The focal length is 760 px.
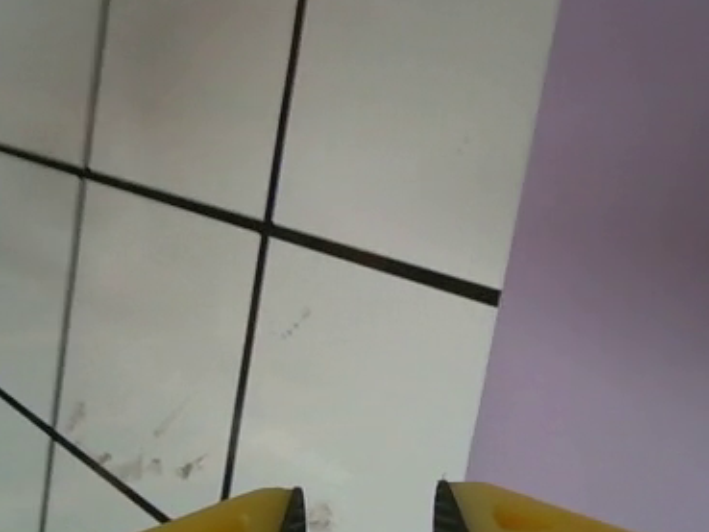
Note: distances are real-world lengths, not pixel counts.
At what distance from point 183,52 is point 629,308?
158 mm

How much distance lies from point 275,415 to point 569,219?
100mm

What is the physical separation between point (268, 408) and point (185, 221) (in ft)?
0.212

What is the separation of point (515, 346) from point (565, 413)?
0.67 inches

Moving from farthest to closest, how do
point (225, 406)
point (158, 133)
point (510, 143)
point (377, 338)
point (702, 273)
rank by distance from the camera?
point (158, 133), point (225, 406), point (377, 338), point (510, 143), point (702, 273)

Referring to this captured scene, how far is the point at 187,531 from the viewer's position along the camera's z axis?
78 mm

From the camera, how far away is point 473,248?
0.167m

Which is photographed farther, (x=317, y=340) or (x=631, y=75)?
(x=317, y=340)

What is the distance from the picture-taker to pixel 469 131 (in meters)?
0.167

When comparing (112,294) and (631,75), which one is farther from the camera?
(112,294)

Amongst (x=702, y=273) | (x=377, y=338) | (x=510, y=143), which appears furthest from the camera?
(x=377, y=338)

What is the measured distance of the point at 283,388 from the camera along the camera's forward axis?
20.7 centimetres

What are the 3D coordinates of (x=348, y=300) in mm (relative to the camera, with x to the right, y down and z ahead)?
(-1, 9, 191)

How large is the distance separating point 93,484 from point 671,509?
204 mm

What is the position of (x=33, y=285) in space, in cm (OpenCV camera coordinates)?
(-12.7, 0.8, 30.1)

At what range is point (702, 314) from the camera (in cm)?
13.6

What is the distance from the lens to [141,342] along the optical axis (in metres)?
0.252

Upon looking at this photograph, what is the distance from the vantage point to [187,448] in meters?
0.236

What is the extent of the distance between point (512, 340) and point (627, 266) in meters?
0.030

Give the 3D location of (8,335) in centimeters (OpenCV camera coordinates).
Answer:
(-14.4, 2.9, 31.5)

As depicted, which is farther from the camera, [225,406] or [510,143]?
[225,406]

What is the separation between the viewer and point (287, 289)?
0.675ft

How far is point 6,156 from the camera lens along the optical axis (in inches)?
12.41
